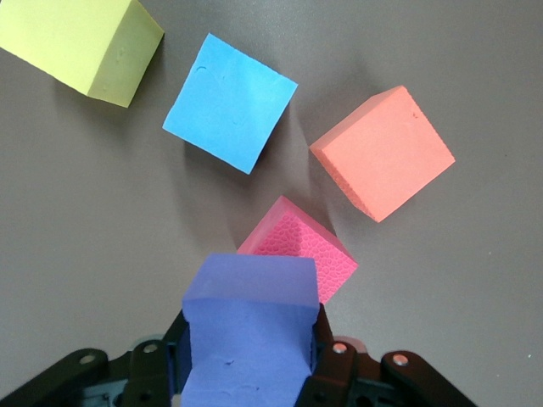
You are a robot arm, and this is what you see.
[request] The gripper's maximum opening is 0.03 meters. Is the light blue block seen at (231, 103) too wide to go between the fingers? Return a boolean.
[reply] True
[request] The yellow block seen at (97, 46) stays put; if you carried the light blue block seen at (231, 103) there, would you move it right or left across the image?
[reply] Left.
